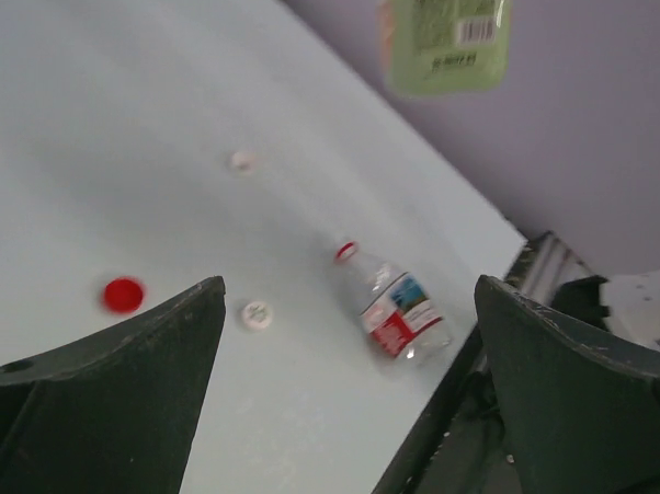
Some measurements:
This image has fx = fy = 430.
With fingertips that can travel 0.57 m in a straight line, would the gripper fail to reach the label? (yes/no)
No.
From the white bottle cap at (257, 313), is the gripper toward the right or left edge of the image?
Right.
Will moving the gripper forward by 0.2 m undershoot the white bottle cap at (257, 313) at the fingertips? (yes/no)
No.
